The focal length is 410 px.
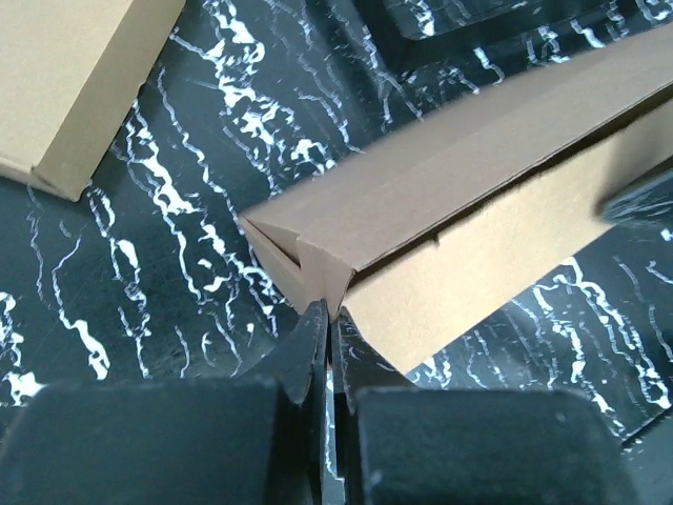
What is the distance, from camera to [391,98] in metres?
0.414

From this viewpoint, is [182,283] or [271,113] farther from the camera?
[271,113]

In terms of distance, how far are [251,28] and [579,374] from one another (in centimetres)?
46.4

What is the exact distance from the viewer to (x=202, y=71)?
389mm

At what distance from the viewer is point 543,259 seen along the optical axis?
22.4cm

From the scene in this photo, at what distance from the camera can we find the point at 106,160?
35.9 centimetres

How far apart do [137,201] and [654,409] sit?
52.2 centimetres

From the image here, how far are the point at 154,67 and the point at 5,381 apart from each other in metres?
0.295

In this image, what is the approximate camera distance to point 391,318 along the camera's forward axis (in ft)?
0.620

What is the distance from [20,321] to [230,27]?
324 millimetres

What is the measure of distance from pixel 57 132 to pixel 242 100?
0.158 m

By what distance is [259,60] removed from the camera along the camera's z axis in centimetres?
40.0

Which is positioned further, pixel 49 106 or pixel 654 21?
pixel 654 21

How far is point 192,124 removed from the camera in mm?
377

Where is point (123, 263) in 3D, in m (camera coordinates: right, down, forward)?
(-0.182, 0.006, 0.345)

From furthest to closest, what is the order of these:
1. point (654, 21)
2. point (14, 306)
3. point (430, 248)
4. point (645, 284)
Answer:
point (654, 21) > point (645, 284) > point (14, 306) > point (430, 248)

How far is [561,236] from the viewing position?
223mm

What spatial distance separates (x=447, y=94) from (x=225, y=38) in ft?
0.755

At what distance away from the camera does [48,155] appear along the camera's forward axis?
29.7 cm

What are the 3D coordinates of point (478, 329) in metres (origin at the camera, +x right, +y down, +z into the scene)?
(0.132, 0.069, 0.382)

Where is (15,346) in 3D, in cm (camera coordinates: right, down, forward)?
(-25.5, 7.1, 32.1)

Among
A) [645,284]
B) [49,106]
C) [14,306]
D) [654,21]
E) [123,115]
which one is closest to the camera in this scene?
[49,106]

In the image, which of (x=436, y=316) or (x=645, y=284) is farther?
(x=645, y=284)
